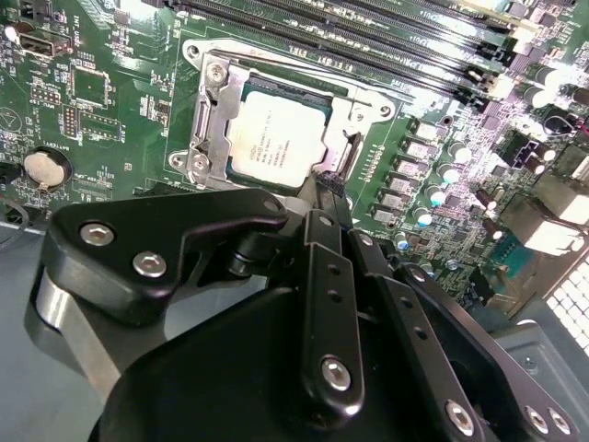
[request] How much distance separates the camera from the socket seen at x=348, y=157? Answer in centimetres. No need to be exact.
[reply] 19 centimetres or so.
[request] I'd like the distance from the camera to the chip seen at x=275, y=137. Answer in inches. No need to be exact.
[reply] 7 inches or so.
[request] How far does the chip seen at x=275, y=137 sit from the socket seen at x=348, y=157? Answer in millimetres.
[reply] It's about 39 millimetres.
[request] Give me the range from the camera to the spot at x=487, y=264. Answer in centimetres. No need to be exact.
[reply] Around 23 centimetres.
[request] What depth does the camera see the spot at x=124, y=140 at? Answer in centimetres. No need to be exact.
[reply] About 19 centimetres from the camera.
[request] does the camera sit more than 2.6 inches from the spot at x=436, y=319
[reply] yes
